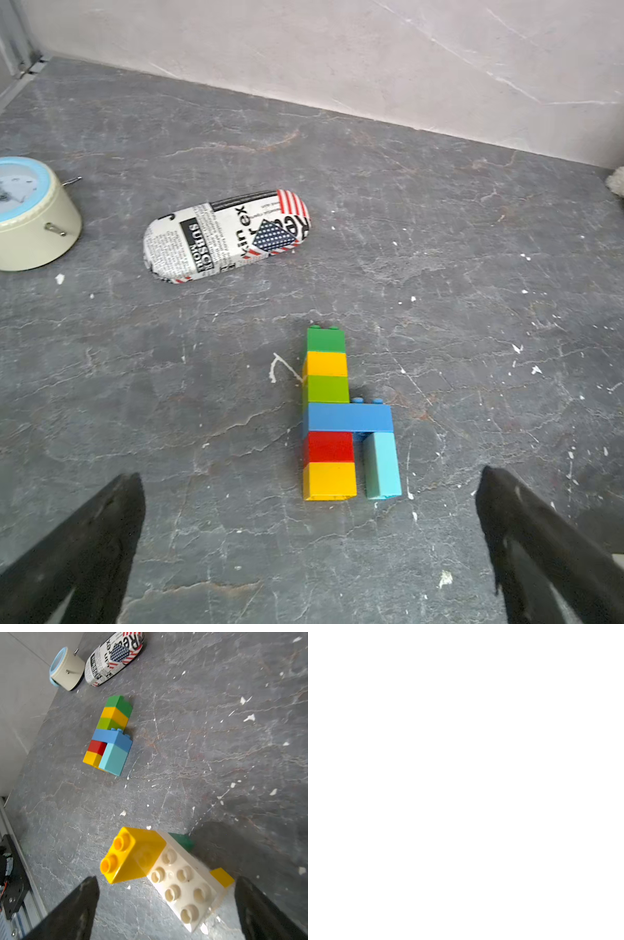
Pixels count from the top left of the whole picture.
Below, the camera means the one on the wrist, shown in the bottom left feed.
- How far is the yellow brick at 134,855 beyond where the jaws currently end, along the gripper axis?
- approximately 1.8 centimetres
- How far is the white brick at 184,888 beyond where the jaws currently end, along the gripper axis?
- approximately 1.4 centimetres
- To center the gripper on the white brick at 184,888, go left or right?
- right
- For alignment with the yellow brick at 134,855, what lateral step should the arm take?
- 2.3 centimetres left
